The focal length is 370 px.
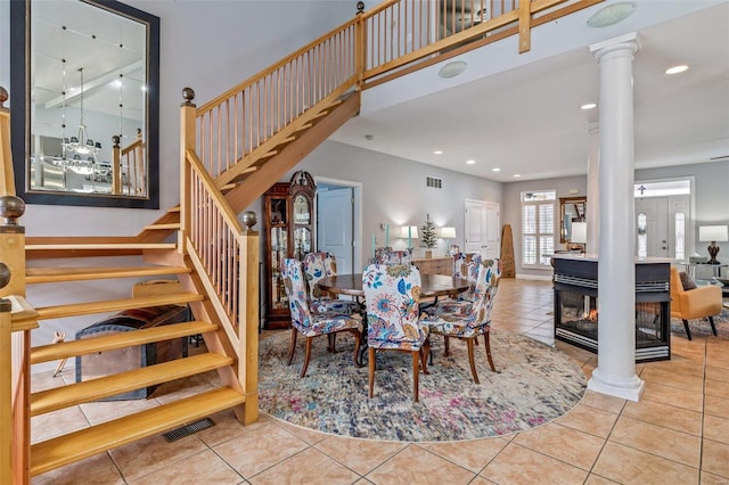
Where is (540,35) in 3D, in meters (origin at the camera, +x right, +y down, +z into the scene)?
(1.52, -1.79, 3.19)

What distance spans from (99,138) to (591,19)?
4466mm

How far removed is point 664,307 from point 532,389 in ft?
5.91

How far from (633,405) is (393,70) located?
4.15 metres

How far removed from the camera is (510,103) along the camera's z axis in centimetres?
418

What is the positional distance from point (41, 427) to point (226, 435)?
1.22 m

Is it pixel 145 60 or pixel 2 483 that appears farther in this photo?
pixel 145 60

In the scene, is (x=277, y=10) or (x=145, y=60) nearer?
(x=145, y=60)

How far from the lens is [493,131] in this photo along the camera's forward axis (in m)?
5.34

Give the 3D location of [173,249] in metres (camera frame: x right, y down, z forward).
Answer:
(-1.52, 0.06, 2.93)

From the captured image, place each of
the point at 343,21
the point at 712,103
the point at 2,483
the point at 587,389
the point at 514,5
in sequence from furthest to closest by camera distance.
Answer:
1. the point at 343,21
2. the point at 712,103
3. the point at 514,5
4. the point at 587,389
5. the point at 2,483

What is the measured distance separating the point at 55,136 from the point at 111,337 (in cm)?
221

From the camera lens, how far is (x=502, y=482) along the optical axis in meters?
1.81

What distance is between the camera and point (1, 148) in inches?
94.3

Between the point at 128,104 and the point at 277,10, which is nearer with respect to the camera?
the point at 128,104

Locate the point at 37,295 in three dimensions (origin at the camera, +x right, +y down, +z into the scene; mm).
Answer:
(-2848, 461, 3199)

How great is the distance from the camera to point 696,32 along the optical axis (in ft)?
9.07

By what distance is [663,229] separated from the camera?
7.94 m

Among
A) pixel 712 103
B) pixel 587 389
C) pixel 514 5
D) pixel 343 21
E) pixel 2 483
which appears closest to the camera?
pixel 2 483

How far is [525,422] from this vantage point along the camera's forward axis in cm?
236

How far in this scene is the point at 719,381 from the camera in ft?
9.91

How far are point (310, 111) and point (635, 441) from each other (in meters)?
4.13

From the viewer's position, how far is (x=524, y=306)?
621cm
